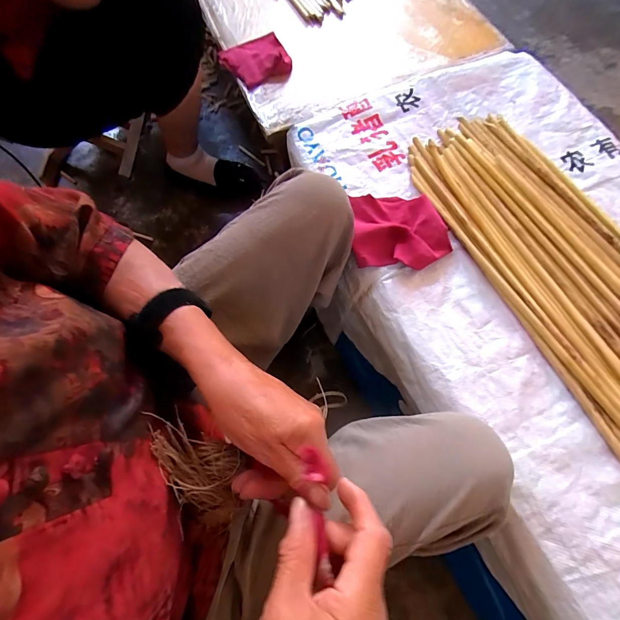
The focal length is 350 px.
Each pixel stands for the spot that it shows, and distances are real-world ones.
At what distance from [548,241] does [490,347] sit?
0.17 m

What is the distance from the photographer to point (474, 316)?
0.46 m

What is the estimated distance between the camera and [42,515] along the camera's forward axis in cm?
17.6

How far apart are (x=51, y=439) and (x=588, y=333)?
534mm

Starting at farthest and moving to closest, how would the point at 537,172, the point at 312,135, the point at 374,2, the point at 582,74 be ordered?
the point at 582,74, the point at 374,2, the point at 312,135, the point at 537,172

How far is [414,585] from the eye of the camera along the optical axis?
593mm

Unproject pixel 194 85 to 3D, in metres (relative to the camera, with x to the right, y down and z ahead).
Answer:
(-0.221, -0.430, 0.676)

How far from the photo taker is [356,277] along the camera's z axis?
502mm

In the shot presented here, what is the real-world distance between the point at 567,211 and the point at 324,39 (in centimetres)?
64.3

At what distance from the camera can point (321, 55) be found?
801 millimetres

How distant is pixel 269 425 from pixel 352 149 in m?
0.48

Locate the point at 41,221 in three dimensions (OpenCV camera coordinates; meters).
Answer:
(-0.200, -0.066, 0.264)

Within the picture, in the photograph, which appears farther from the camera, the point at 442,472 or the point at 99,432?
the point at 442,472

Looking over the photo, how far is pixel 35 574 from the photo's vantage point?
165mm

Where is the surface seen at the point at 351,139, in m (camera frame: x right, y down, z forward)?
(0.068, -0.278, 0.575)

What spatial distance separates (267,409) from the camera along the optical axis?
24.4cm

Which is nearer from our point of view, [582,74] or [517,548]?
[517,548]

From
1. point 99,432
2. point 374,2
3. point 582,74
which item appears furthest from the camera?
point 582,74

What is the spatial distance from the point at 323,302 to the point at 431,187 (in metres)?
0.23

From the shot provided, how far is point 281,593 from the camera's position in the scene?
187 millimetres

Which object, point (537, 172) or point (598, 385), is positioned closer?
point (598, 385)

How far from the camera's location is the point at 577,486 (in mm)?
378

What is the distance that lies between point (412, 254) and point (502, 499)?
0.960ft
